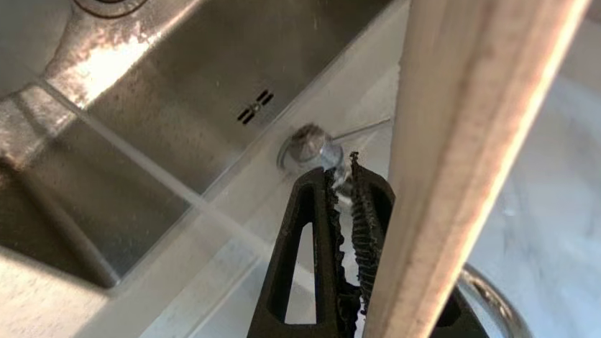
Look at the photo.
Is the spot at pixel (398,4) less than 1 m away from where the picture was taken? True or false?
Answer:
true
Need depth of the spot at pixel (264,188) from the camera. (Unit: meters) Number only.
Answer:
0.562
The spot at pixel (93,278) — depth? (Unit: meters) Number only.
Answer:
0.442
Is the camera more than 0.4 m away from the spot at pixel (241,20)? True or false?
Answer:
true
From the camera's viewpoint, is the spot at pixel (130,290) closer in than the spot at pixel (597,155)? True or false?
Answer:
true
Depth of the spot at pixel (155,150) from the viewer? (Unit: meters) Number only.
Answer:
0.519
